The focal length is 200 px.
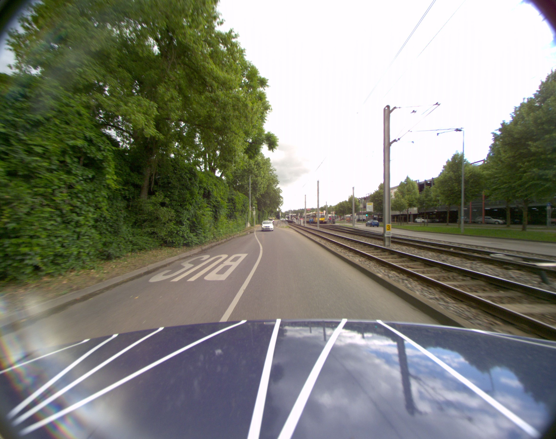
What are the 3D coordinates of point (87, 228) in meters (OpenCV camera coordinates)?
(-5.13, 0.18, 5.23)

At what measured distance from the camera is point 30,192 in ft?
13.4

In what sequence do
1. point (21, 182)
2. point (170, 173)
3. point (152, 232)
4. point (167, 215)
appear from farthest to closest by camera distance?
point (167, 215), point (170, 173), point (152, 232), point (21, 182)

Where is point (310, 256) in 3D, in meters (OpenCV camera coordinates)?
(1.37, 1.50, 8.47)

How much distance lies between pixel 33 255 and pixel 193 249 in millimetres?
6273

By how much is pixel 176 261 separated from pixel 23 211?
4662mm

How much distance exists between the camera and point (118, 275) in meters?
5.66

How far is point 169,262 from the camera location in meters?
7.74

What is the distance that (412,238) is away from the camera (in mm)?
14767

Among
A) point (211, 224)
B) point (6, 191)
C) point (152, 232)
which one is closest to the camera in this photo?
point (6, 191)

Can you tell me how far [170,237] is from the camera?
10232 millimetres

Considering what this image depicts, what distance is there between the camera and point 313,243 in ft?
41.4

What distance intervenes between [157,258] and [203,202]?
469 cm

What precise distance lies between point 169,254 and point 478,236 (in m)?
26.4

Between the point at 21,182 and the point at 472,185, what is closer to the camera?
the point at 21,182

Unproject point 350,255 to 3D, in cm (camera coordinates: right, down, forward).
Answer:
(301, 142, 824)

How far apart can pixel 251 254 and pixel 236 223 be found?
508 inches

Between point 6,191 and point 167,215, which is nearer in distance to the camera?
point 6,191

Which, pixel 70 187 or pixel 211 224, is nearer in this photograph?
pixel 70 187

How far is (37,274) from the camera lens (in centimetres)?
437

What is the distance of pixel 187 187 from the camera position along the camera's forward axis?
32.6 feet

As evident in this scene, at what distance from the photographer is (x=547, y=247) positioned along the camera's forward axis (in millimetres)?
11526

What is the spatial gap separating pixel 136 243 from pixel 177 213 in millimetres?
2214
